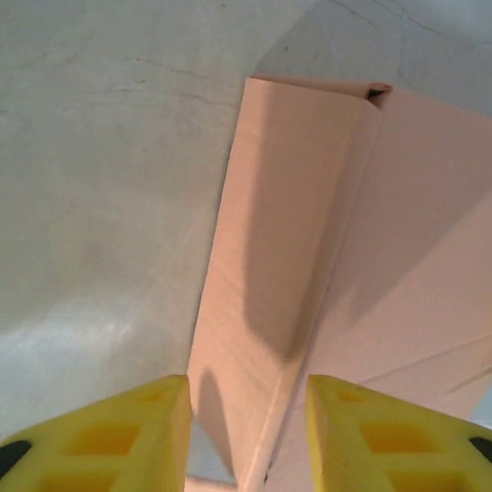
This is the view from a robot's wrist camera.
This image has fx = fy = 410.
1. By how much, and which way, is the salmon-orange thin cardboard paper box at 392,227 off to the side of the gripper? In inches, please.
1.3in to the right
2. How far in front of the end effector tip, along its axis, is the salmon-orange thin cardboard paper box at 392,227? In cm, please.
1.7cm
